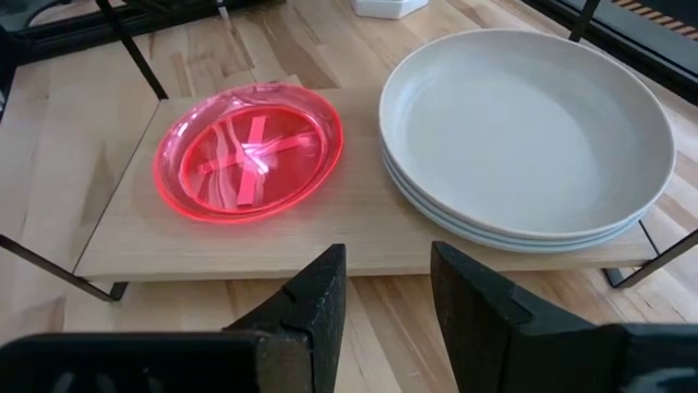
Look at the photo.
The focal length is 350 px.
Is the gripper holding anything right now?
No, nothing
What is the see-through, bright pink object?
A plastic plate
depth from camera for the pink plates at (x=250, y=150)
309 mm
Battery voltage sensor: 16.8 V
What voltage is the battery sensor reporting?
16.8 V
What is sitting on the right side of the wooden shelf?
It is a stack of round white dishes.
